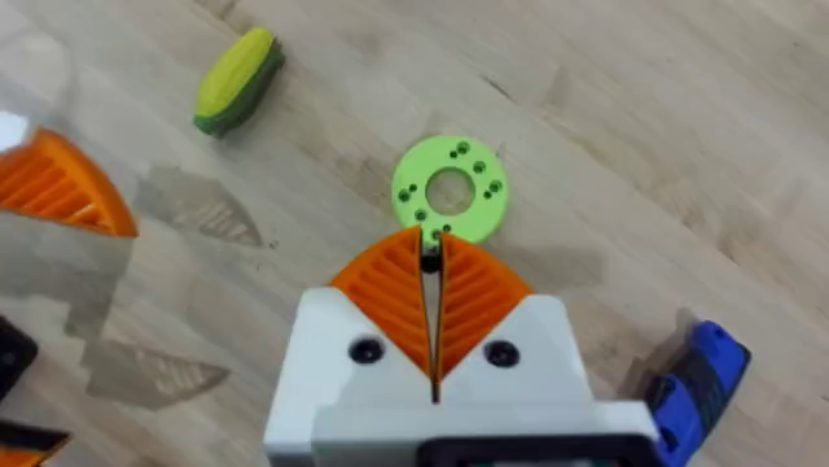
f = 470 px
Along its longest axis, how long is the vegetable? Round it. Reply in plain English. The estimated length of the vegetable is 9 cm.
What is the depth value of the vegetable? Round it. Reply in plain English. The camera is separated from the vegetable by 35 cm.
